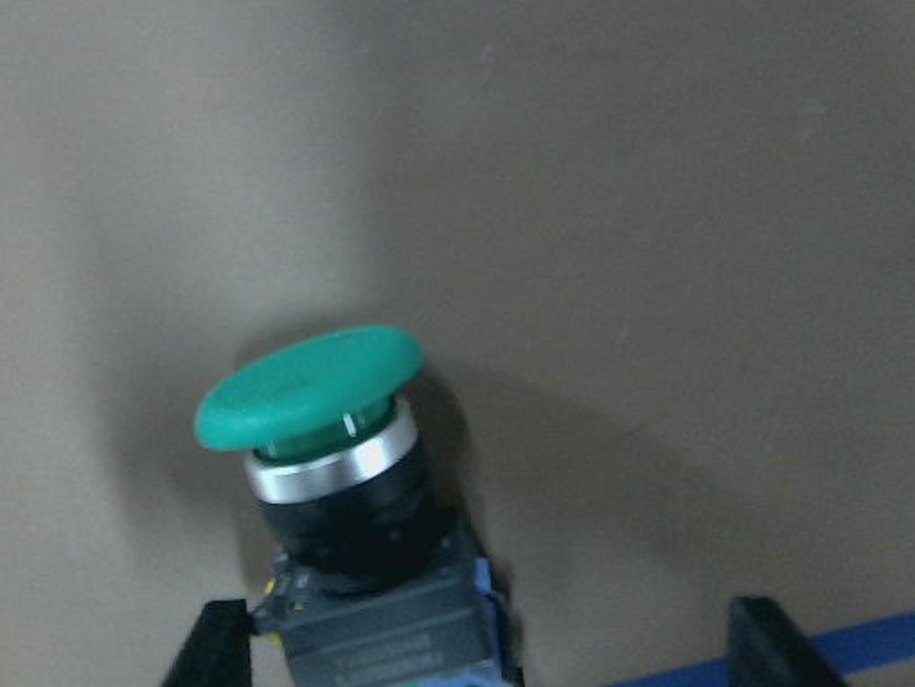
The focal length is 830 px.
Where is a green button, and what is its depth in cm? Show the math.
Location: (310, 400)
Opposite edges: (196, 433), (421, 364)
Span in the image = √((421 - 196)² + (433 - 364)²) = 235 px
Physical span ≈ 3.7 cm
Depth = focal length · physical span / span in the image = 830 · 3.7 / 235 = 13.1 cm
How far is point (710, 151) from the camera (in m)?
0.149
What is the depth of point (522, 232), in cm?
15.2
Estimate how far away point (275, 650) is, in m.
0.168
